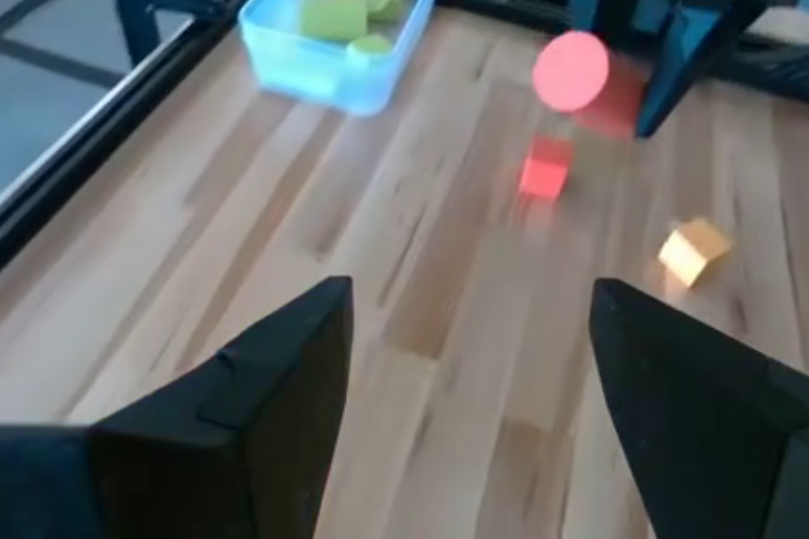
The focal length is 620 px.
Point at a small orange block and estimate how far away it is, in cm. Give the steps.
Pixel: (547, 164)
Edge pixels: (538, 197), (553, 138)
Size in the image = sqrt((553 - 538)**2 + (197 - 138)**2) = 61 px
Real size ~ 4.6 cm
Depth = focal length * real size / size in the image = 620 * 4.6 / 61 = 46.8 cm
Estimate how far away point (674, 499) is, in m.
0.080
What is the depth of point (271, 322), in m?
0.085
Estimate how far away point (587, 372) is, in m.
0.376
